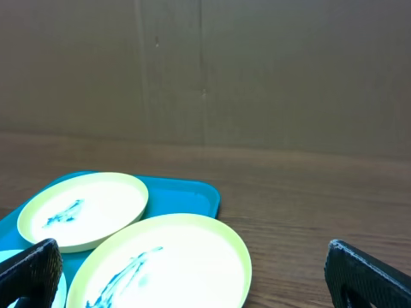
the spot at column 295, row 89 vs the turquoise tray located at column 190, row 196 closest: the turquoise tray located at column 190, row 196
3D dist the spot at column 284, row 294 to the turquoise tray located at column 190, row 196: 8.2 inches
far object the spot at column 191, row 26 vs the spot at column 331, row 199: the spot at column 191, row 26
